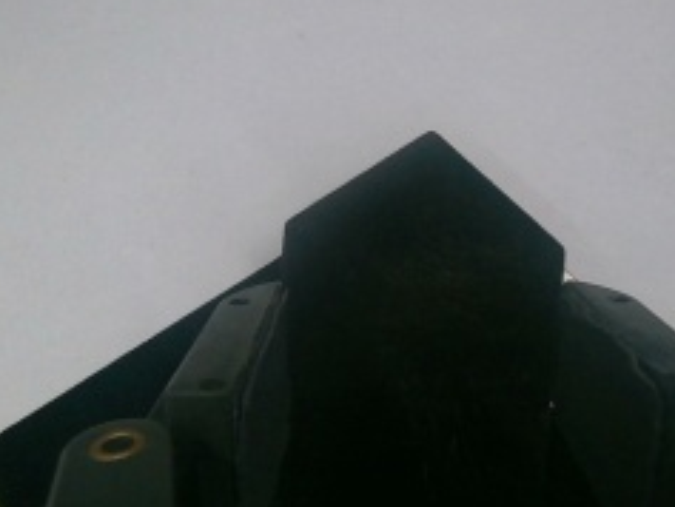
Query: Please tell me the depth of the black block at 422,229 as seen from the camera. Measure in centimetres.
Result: 14.4 centimetres
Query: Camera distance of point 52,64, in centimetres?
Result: 20.0 centimetres
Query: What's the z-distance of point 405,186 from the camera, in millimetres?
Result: 151 millimetres
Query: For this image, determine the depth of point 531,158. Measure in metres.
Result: 0.175 metres
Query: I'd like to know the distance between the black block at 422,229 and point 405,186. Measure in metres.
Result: 0.013 metres
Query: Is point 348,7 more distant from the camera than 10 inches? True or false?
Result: false
